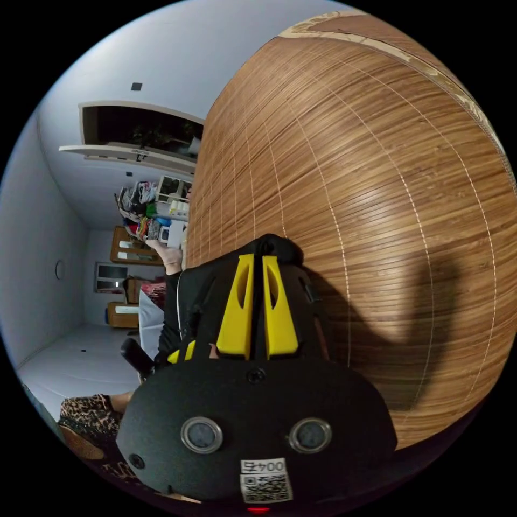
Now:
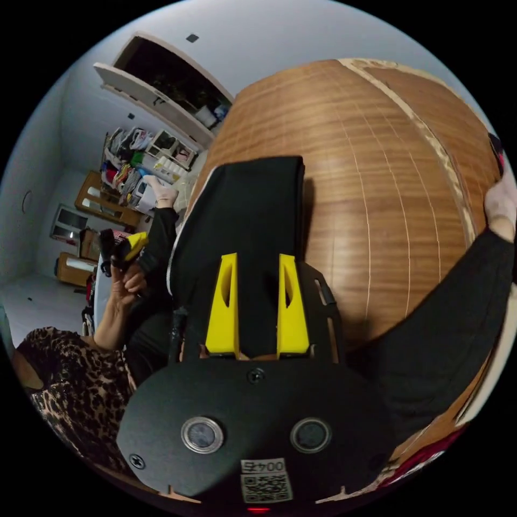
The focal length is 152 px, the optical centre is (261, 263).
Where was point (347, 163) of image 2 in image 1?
[319, 236]
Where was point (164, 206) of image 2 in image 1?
[172, 273]
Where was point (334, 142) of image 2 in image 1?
[294, 181]
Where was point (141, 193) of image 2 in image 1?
[166, 240]
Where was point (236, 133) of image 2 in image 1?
[203, 183]
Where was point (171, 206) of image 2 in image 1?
[179, 270]
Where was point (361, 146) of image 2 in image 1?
[344, 173]
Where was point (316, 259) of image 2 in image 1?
hidden
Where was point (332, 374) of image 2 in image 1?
on the gripper
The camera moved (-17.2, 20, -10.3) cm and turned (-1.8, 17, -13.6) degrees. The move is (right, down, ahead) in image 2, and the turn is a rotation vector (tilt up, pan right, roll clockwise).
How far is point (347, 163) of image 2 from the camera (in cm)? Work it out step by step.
Match in image 1: (319, 236)
Lens distortion: too large to triangulate
Estimated depth ≈ 26.4 cm
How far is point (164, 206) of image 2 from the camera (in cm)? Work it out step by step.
Match in image 1: (172, 273)
Lens distortion: too large to triangulate
Estimated depth ≈ 70.5 cm
